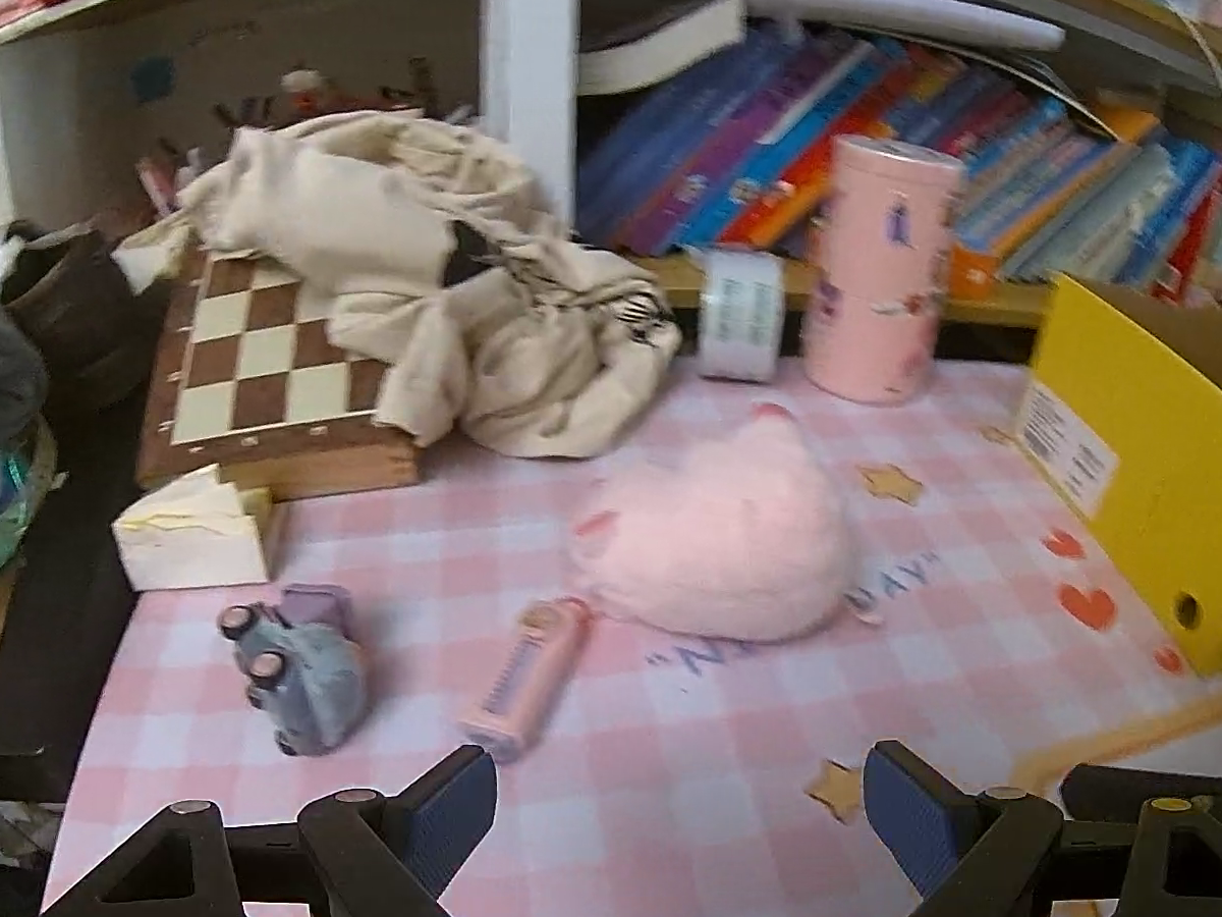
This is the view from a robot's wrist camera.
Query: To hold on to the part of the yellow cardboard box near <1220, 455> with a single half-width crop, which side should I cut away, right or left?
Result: Left.
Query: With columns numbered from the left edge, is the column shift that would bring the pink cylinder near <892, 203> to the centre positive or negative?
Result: Negative.
